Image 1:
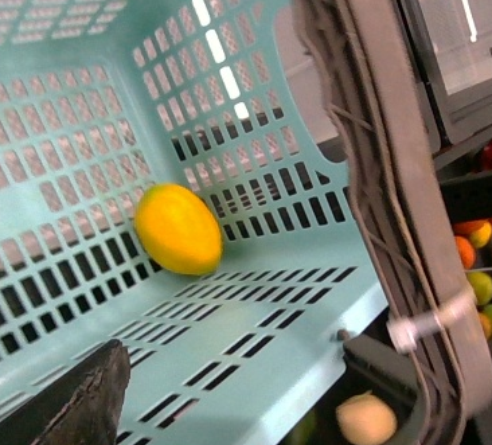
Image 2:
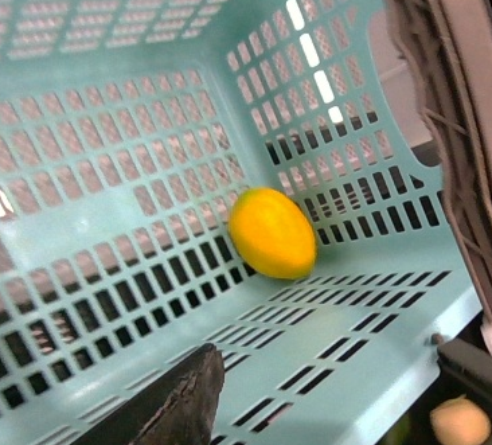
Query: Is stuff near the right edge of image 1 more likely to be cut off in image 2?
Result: yes
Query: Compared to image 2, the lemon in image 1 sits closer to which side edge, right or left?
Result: left
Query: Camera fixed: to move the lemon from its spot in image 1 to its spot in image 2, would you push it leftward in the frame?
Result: no
